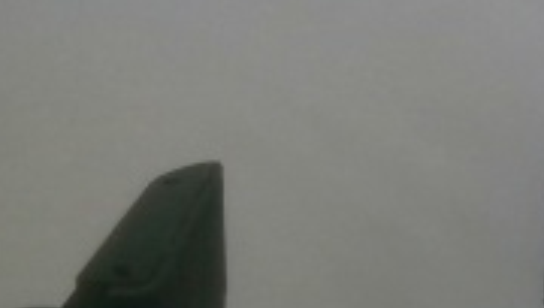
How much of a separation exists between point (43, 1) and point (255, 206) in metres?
0.139

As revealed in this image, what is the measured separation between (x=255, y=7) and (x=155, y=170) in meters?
0.081

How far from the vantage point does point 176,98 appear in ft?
0.766

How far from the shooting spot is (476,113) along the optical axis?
21.0 centimetres

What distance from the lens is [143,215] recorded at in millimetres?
86

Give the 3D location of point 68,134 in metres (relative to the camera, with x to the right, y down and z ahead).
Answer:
(-0.069, -0.007, 0.230)

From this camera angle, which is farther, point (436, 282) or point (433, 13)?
point (433, 13)

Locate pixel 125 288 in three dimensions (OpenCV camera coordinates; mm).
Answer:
(-15, 14, 70)

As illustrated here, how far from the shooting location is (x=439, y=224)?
0.188 m

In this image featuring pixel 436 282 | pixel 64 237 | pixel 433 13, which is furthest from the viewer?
pixel 433 13

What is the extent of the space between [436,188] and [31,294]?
0.401 feet

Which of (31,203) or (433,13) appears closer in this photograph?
(31,203)

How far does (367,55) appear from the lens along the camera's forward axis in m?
0.233

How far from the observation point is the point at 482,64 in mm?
222

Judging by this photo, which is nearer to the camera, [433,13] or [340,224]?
[340,224]

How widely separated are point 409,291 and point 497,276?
0.025 m

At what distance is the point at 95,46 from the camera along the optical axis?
0.255 m

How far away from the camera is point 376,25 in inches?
9.49

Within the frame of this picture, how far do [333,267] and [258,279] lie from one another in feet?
0.071

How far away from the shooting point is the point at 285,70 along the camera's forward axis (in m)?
0.234

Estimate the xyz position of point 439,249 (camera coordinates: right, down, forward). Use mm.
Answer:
(48, 27, 183)

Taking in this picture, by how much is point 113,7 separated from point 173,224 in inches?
8.01

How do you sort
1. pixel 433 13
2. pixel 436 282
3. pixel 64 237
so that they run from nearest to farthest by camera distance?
pixel 436 282 → pixel 64 237 → pixel 433 13
